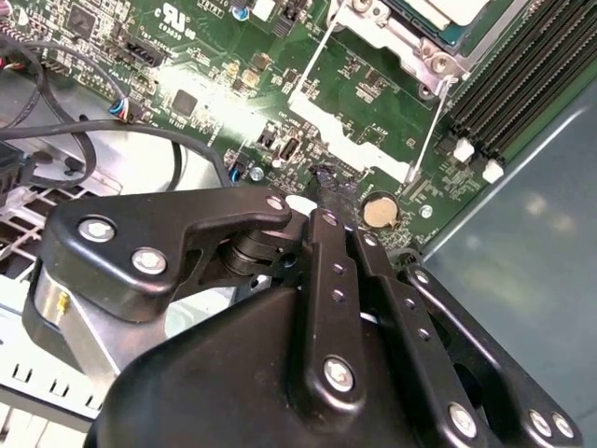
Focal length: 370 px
distance from camera to the locking levers at (312, 58) = 17.8 centimeters
depth to the point at (590, 284) = 22.0 centimeters
measured distance the locking levers at (312, 58) to the cpu cover at (410, 48) = 4.5 centimeters
the point at (211, 123) rearward offset from the cpu cover at (410, 48) = 3.1 centimeters
the point at (437, 231)–the point at (352, 142) distance = 7.8 centimeters
sensor-to-point at (231, 16) distance = 17.2 centimeters
